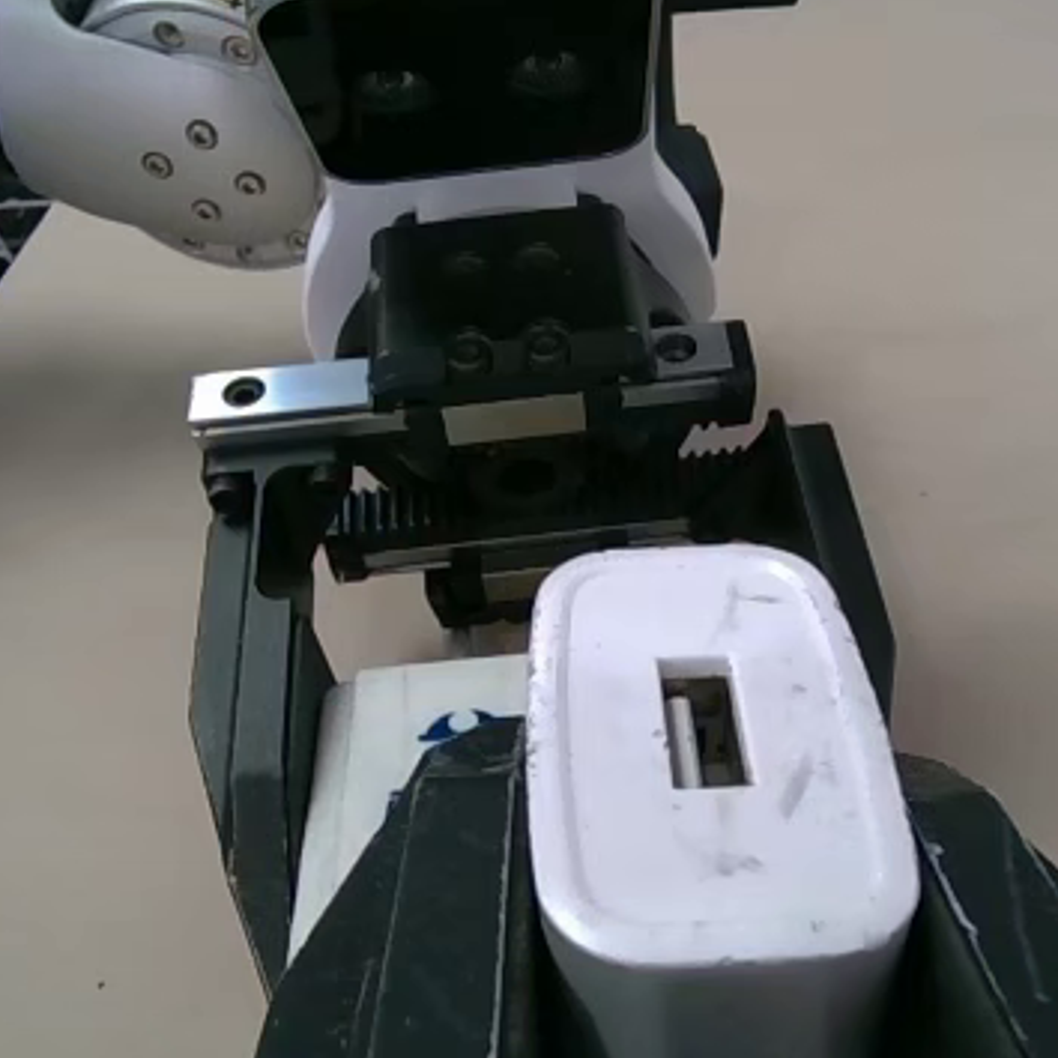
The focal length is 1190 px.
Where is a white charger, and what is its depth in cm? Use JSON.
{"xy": [715, 814], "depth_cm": 7.0}
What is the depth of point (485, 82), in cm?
13.3
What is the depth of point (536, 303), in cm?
14.9
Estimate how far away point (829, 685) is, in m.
0.077
